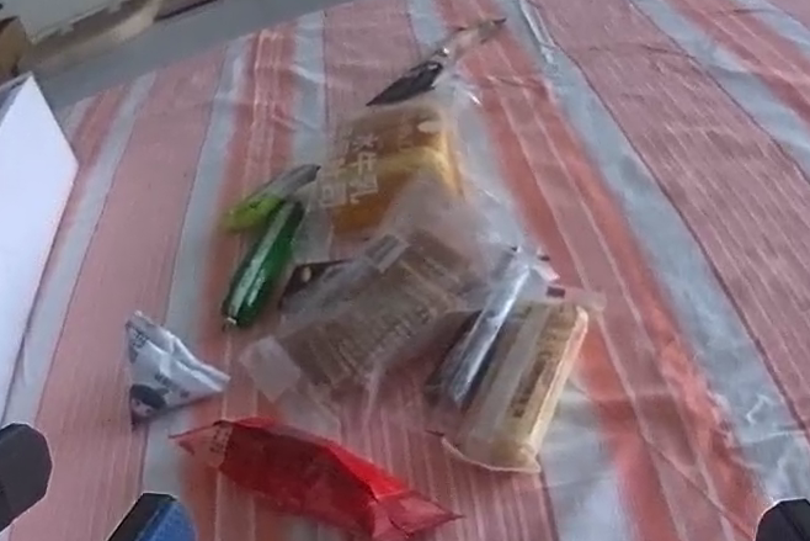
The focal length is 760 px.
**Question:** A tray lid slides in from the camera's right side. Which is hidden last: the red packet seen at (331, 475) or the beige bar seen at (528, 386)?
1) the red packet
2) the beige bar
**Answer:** 1

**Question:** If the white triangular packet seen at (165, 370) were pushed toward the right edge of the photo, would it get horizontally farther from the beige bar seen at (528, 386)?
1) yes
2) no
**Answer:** 2

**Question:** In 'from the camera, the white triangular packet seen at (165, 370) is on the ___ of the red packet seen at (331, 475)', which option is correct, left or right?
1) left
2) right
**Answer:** 1

